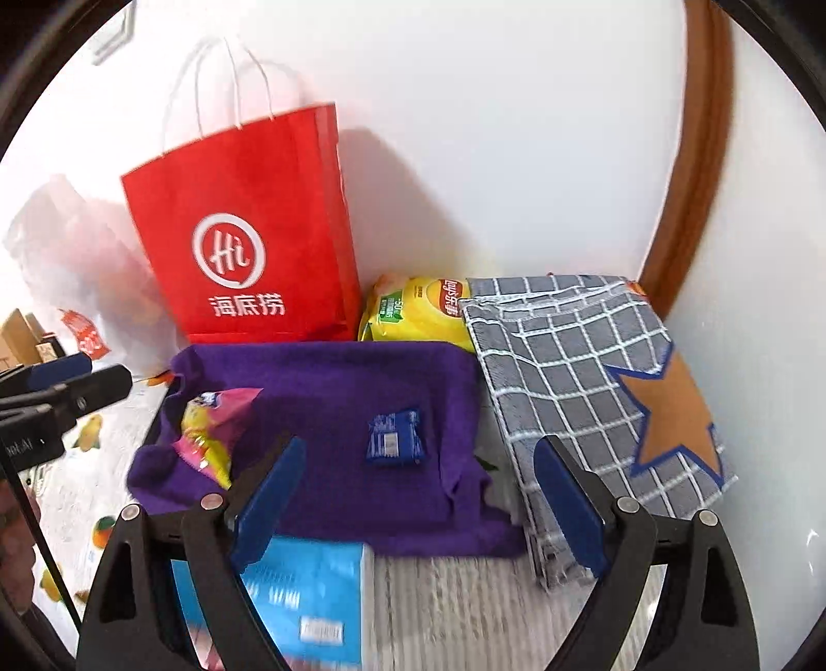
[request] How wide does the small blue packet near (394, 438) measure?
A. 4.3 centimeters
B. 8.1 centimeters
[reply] A. 4.3 centimeters
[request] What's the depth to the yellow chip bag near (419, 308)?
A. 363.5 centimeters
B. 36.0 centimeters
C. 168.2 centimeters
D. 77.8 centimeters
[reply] B. 36.0 centimeters
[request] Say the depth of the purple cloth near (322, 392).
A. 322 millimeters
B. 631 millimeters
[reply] A. 322 millimeters
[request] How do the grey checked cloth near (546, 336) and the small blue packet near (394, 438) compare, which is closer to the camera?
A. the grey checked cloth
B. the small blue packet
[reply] B. the small blue packet
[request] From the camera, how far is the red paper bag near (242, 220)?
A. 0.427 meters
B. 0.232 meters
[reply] B. 0.232 meters
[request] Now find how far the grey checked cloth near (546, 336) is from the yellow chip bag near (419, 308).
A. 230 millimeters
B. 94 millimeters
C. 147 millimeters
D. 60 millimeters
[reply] C. 147 millimeters
